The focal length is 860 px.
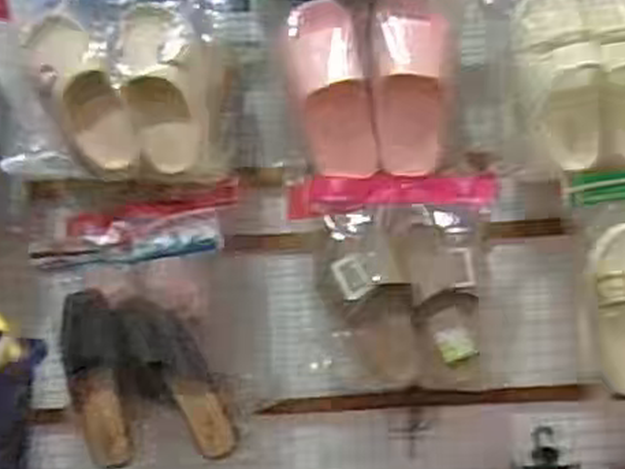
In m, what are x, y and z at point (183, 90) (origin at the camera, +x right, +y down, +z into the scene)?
(-0.173, -0.192, 1.156)

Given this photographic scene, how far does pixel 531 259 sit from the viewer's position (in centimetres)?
139.9

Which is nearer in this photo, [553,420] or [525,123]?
[525,123]

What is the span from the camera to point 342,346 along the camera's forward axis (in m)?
1.255

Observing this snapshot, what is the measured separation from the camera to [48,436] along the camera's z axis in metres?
1.455

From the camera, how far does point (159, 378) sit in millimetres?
1177

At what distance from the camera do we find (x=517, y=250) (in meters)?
1.403

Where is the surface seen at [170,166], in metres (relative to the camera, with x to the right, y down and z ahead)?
(-0.195, -0.094, 1.183)

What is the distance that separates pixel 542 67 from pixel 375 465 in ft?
2.383

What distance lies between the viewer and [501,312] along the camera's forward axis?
56.53 inches

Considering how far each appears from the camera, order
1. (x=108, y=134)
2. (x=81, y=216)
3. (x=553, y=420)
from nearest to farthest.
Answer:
(x=108, y=134), (x=81, y=216), (x=553, y=420)

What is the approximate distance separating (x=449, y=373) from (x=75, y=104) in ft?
2.102

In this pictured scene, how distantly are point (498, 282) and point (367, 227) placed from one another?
0.316 metres

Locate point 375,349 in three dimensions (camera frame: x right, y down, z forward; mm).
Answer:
(90, 164, 1238)

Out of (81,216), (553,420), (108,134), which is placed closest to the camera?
(108,134)

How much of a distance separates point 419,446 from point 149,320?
549 millimetres

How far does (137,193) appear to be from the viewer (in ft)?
4.013

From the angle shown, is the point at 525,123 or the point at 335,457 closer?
the point at 525,123

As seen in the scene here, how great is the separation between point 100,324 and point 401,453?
582 mm

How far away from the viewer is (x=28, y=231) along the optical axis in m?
1.262

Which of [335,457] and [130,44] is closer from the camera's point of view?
[130,44]

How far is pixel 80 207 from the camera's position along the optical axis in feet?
4.165

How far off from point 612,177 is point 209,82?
1.826 feet
